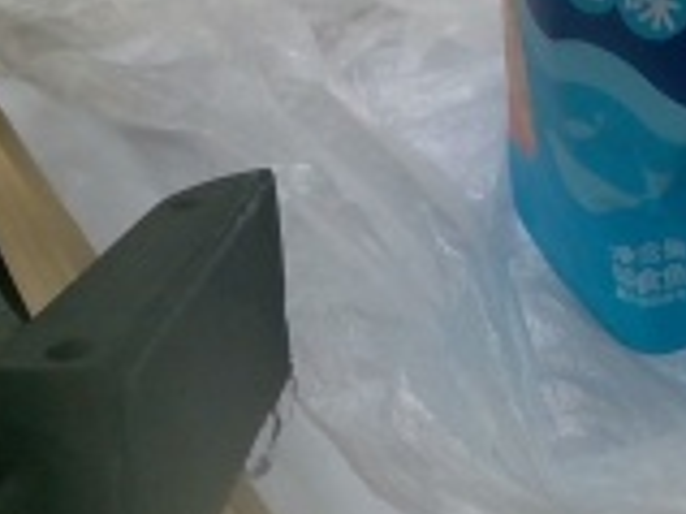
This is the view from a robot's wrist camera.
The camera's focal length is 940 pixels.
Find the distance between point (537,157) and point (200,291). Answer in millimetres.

~152 mm

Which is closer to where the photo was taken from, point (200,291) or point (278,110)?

point (200,291)

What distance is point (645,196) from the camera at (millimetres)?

~188 mm

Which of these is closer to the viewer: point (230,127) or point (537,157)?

point (537,157)

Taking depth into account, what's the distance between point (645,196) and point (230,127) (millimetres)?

~176 mm

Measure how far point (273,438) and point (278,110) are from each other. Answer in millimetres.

~133 mm

